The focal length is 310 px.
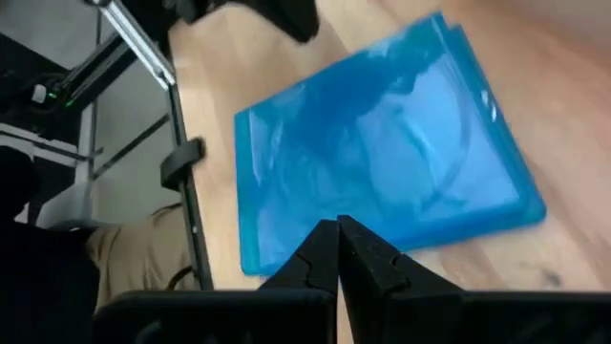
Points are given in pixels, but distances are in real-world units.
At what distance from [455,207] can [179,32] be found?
41.6 centimetres

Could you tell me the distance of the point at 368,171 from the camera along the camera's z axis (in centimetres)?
18.4

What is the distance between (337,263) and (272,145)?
0.167 metres

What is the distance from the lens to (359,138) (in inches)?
7.69

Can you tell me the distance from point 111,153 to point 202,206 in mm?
2237

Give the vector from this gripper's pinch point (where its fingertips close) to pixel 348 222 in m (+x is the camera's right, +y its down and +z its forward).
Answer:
(0.003, -0.003, -0.011)

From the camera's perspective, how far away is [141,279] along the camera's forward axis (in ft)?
2.107

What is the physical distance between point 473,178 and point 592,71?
0.092 metres

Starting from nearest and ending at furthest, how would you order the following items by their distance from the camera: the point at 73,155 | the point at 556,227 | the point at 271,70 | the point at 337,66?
the point at 556,227 → the point at 337,66 → the point at 271,70 → the point at 73,155

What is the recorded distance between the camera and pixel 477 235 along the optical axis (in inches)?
6.51

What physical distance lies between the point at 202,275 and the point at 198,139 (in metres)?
0.134

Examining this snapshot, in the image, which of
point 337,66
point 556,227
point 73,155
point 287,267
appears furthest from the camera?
point 73,155

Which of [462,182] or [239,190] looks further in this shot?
[239,190]

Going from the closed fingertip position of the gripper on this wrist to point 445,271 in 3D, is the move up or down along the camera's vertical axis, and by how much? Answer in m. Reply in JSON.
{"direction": "down", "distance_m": 0.036}

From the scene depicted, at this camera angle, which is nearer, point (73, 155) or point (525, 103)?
point (525, 103)

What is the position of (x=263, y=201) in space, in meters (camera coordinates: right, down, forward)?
(-0.029, 0.019, 0.214)

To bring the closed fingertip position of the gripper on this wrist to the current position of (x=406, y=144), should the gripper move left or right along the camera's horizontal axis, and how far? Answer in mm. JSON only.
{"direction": "right", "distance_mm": 47}

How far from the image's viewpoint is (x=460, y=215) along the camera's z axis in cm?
15.5

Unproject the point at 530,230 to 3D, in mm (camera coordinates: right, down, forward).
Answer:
(115, 30, 158)

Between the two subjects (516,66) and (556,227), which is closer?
(556,227)

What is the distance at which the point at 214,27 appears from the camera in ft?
1.240

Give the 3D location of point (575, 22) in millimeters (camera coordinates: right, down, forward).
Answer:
(156, -88, 179)

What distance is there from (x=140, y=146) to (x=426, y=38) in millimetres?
2078

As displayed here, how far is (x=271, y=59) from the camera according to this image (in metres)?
0.304

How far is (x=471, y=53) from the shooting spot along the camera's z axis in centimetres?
18.5

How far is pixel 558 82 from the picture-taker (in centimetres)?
17.4

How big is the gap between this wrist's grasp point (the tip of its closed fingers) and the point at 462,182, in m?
0.086
